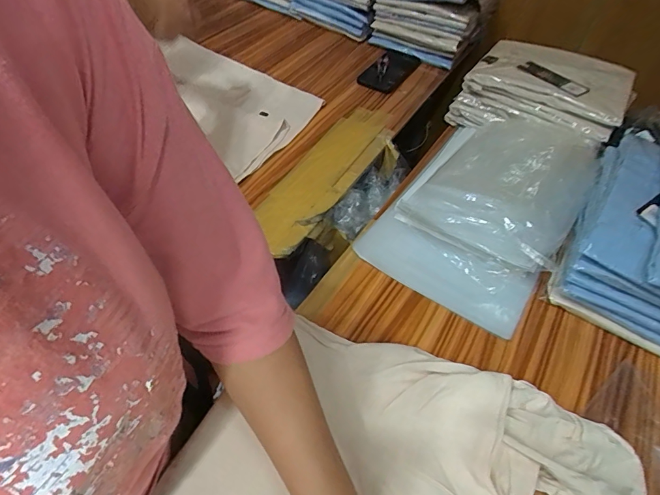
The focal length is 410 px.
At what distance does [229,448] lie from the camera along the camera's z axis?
1.345 ft

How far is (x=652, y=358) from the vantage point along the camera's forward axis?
0.508 metres

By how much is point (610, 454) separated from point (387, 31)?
3.120ft

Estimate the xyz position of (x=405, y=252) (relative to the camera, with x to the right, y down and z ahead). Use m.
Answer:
(0.107, 0.007, 0.588)

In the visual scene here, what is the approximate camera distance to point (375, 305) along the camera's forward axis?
528 mm

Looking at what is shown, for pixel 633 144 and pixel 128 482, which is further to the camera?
pixel 633 144

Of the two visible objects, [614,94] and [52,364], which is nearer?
[52,364]

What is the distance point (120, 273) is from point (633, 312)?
0.546 m

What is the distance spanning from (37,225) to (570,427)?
46.9cm

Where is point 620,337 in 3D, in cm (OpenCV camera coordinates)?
(36.4, 11.3, 51.9)

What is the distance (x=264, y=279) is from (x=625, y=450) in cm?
39.4

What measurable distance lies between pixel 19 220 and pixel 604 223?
1.769 feet

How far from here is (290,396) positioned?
1.014 feet

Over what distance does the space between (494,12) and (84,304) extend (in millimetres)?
1298

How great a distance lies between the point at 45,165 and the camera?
6.24 inches

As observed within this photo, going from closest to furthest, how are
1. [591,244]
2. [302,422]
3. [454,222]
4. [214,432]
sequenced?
[302,422] → [214,432] → [591,244] → [454,222]

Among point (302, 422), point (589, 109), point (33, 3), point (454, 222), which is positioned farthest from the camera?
point (589, 109)

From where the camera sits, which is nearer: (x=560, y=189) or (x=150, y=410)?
(x=150, y=410)

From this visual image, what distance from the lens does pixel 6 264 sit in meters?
0.153

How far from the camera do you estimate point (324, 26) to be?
1062mm

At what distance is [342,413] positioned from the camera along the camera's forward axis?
43.8 cm

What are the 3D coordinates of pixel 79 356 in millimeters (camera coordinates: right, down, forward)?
(-107, 46, 176)

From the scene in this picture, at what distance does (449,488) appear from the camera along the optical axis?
15.41 inches
